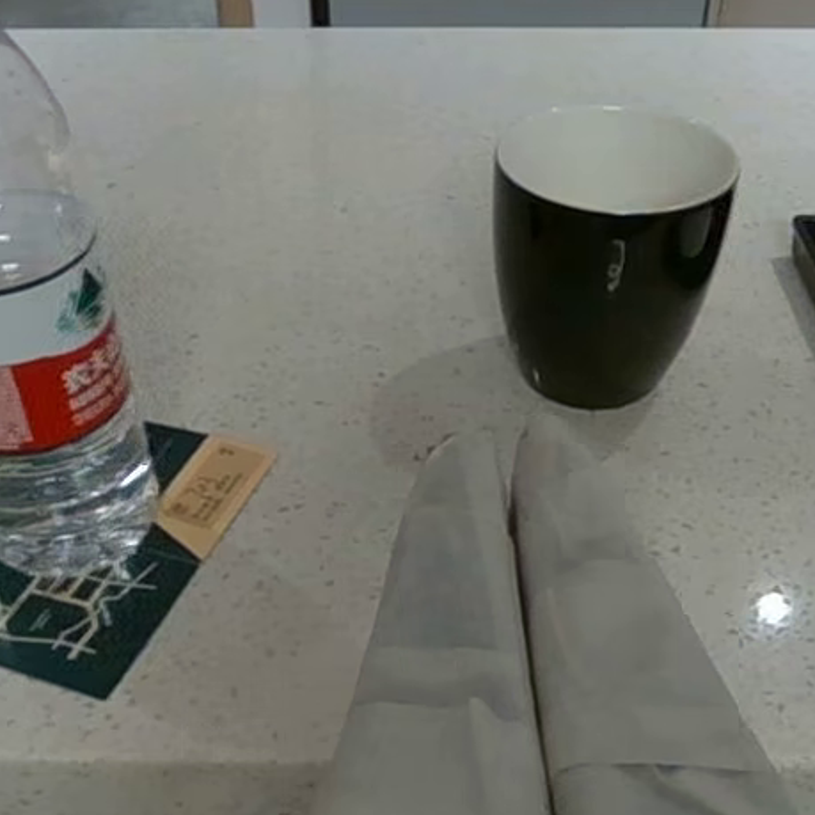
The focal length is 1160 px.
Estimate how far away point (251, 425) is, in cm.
47.4
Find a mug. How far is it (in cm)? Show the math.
Pixel: (615, 174)
Endpoints: (609, 406), (619, 106)
Span in pixels = √((619 - 609)² + (406 - 106)²) = 300 px
Real span ≈ 12.3 cm
Distance from the camera = focal length × real span / span in pixels = 1160 × 12.3 / 300 = 47.6 cm
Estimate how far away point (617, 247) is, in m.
0.412
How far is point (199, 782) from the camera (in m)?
0.357
